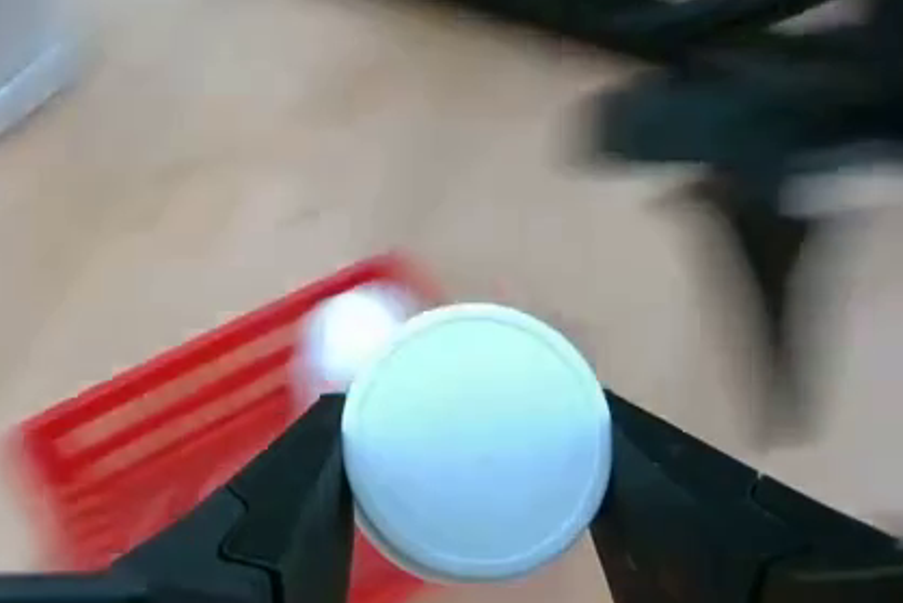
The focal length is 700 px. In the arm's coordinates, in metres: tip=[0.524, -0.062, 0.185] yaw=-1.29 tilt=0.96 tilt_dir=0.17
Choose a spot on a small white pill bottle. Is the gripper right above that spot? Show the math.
Small white pill bottle: pixel (478, 435)
Going straight down, the gripper lands at: (459, 414)
Gap right in the image ≈ -0.001 m
Gap up in the image ≈ -0.011 m
Image right, in the arm's axes = (cos(yaw), sin(yaw)) = (cos(-1.29), sin(-1.29)) = (0.277, -0.961)
Image up, in the arm's axes = (-sin(yaw), cos(yaw)) = (0.961, 0.277)
Move = gap right * image right + gap up * image up = -0.001 * (0.277, -0.961) + (-0.011) * (0.961, 0.277) = (-0.011, -0.002) m
Goal = tip + move = (0.524, -0.062) + (-0.011, -0.002) = (0.513, -0.064) m
Length of the move = sqrt((-0.011)^2 + (-0.002)^2) = 0.011 m
Lined up (within 0.02 m)? 0.011 < 0.02, so yes
